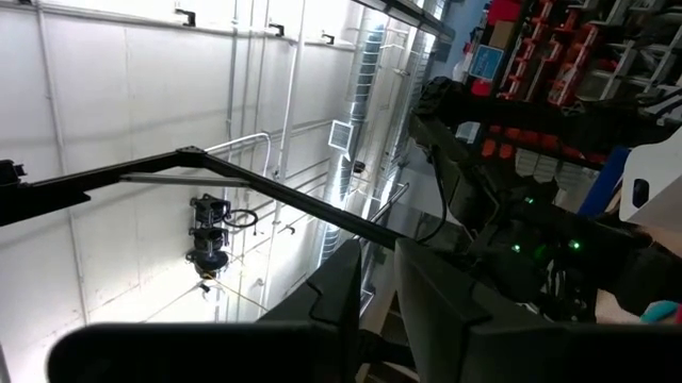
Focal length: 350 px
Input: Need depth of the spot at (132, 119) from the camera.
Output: 2.2 meters
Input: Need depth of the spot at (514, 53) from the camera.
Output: 2.0 meters
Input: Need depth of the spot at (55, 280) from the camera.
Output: 2.2 meters
